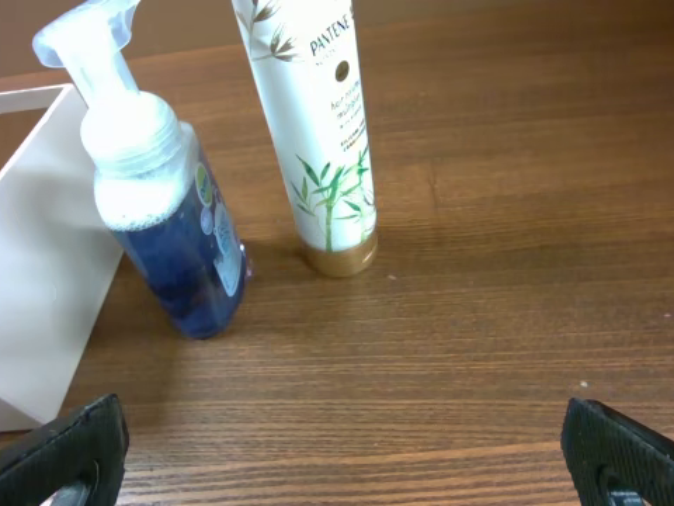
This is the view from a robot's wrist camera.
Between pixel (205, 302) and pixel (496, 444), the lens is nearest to pixel (496, 444).
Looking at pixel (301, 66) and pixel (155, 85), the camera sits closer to pixel (301, 66).
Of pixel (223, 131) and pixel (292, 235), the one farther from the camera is pixel (223, 131).
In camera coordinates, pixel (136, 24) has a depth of 54.8 cm.
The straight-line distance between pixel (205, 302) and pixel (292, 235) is 8.9 cm.
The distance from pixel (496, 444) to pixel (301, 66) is 19.2 cm.
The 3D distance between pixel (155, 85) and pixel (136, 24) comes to 9.5 cm.
